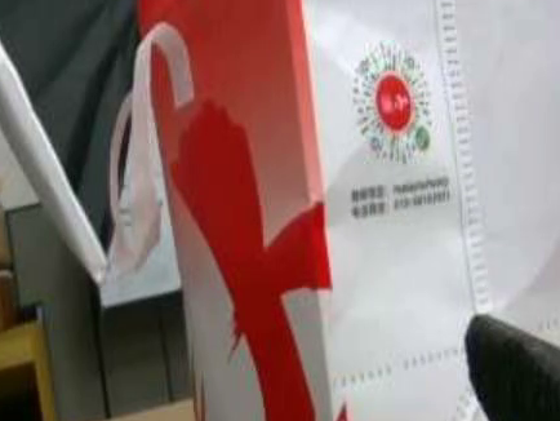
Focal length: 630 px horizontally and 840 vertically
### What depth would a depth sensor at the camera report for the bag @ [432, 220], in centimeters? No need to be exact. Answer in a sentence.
The camera is separated from the bag @ [432, 220] by 33 cm.

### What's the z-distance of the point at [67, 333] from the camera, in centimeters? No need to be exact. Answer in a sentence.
The point at [67, 333] has a depth from the camera of 269 cm.

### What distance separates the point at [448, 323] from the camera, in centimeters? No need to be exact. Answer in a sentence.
The z-distance from the camera to the point at [448, 323] is 33 cm.

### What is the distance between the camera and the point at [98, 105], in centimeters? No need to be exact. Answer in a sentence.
The estimated depth of the point at [98, 105] from the camera is 107 cm.

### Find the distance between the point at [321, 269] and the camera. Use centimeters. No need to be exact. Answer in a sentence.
The point at [321, 269] has a depth from the camera of 31 cm.

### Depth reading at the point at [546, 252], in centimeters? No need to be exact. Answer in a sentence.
From the viewpoint of this photo, the point at [546, 252] is 36 cm away.

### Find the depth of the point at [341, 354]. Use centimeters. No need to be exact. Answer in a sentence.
From where the picture was taken, the point at [341, 354] is about 31 cm away.

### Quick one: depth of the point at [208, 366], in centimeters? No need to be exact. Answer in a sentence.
The point at [208, 366] has a depth from the camera of 44 cm.

